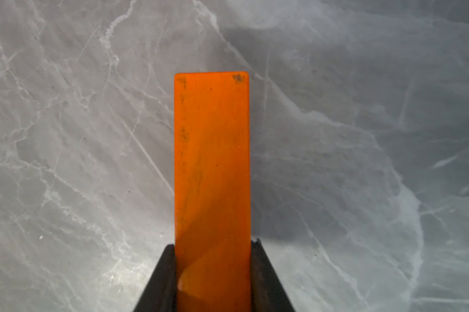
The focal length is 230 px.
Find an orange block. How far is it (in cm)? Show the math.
Pixel: (212, 95)
Endpoints: (175, 198), (250, 198)
Size in the image = 250 - 175 = 75 px
Real size: about 2.8 cm
Distance = focal length * real size / size in the image = 230 * 2.8 / 75 = 8.6 cm
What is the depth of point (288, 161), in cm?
11.8
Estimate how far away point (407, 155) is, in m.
0.111
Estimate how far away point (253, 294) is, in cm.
8.1
